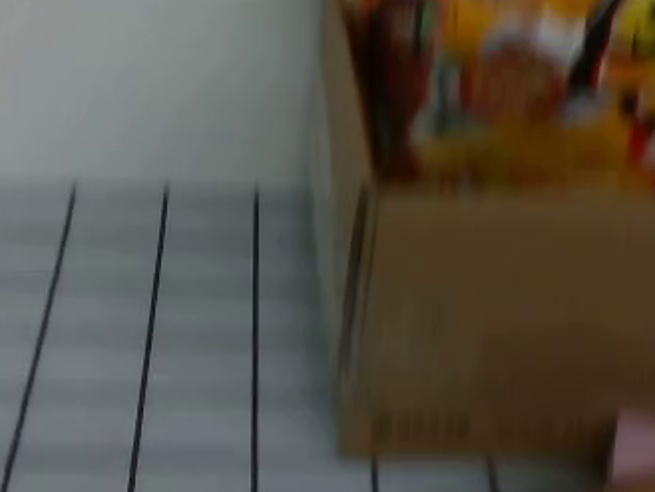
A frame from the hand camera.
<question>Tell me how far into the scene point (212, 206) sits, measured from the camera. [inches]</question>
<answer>It's 25.7 in away.</answer>
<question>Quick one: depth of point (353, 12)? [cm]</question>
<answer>55.2 cm.</answer>
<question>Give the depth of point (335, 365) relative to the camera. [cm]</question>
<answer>Around 49.1 cm.</answer>
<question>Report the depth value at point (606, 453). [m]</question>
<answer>I'd estimate 0.488 m.</answer>
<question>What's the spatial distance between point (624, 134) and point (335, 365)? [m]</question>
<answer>~0.156 m</answer>
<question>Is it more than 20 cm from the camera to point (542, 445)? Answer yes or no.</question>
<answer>yes</answer>
